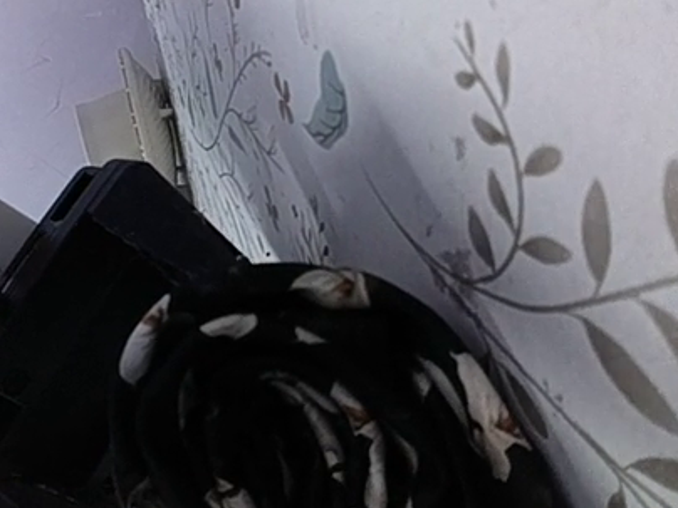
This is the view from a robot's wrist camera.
The spot at (464, 175) is how far from the camera, in centimetres? Answer in JSON. -> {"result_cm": 6.3}
The spot at (19, 419): less than 16 centimeters from camera? Answer in JSON. -> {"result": true}
distance camera the spot at (539, 327)
Measure in centimetres. Answer in JSON. -> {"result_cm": 5.6}
